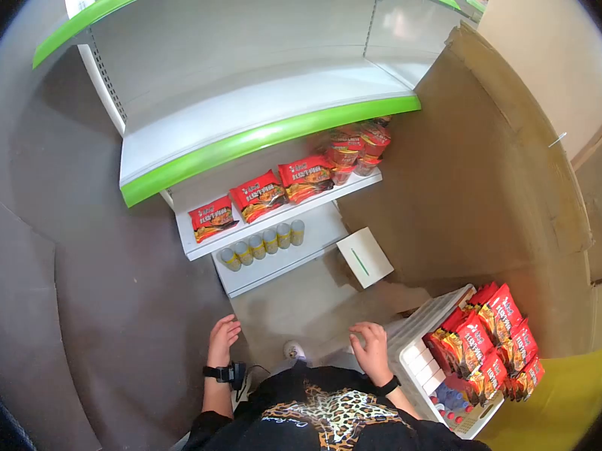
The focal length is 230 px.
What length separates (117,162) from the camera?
436 mm

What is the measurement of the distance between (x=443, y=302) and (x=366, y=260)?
1.659ft

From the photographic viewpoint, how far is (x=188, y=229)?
2.590ft

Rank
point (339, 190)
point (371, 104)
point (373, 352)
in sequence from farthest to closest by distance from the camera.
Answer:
point (339, 190), point (371, 104), point (373, 352)

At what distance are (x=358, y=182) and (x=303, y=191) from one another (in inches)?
10.77

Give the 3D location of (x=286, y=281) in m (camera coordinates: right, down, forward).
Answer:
(-0.088, 0.346, 1.385)

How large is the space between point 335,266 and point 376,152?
831mm

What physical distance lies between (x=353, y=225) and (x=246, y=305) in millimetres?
816

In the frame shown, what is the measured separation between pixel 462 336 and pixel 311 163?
760 millimetres

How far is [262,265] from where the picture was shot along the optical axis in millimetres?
1359

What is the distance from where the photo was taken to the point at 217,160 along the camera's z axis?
1.504 ft

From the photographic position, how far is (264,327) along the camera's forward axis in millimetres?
1270

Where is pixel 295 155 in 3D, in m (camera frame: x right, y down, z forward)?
(-0.023, -0.266, 0.849)

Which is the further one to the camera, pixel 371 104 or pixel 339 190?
pixel 339 190

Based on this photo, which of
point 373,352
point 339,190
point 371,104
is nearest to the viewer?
point 373,352

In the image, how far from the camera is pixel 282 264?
4.719 ft

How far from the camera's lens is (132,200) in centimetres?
39.3

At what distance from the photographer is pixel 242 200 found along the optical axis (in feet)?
2.60

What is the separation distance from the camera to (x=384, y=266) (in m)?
1.16

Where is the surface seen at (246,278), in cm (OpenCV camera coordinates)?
(-31.7, 31.2, 130.4)

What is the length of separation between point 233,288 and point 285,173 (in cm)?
78.1
